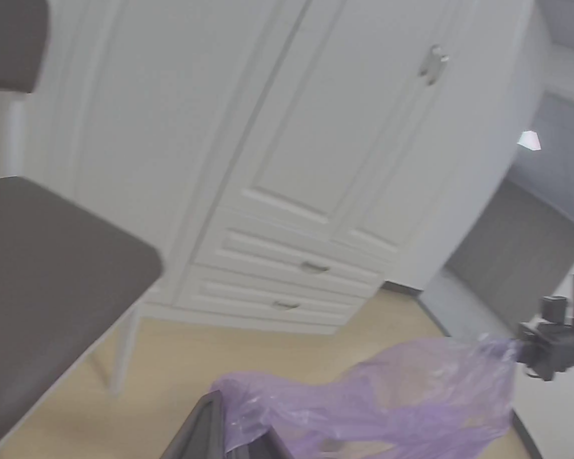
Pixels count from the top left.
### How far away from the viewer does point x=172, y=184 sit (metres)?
0.553 m from the camera.

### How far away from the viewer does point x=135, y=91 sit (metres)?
0.427 m from the camera.

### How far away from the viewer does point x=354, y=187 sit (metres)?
0.773 m from the camera.

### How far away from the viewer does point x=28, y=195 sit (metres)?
0.285 m from the camera.

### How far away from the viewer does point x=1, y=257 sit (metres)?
0.175 m from the camera.

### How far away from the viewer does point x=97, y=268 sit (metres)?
0.256 m from the camera.

